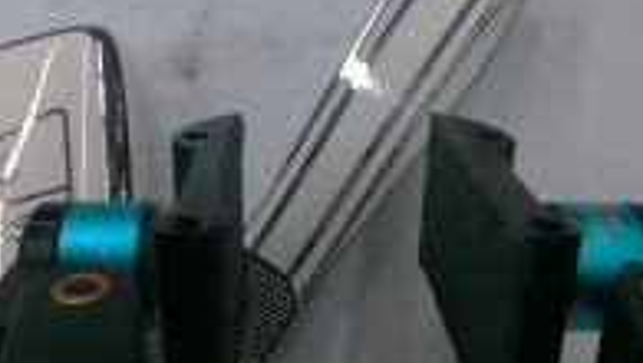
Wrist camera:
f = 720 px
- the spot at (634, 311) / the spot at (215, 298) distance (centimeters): 4
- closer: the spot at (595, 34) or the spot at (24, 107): spot at (24, 107)
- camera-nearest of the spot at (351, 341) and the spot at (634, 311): spot at (634, 311)
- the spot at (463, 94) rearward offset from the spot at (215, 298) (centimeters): 6
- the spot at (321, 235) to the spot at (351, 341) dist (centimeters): 2
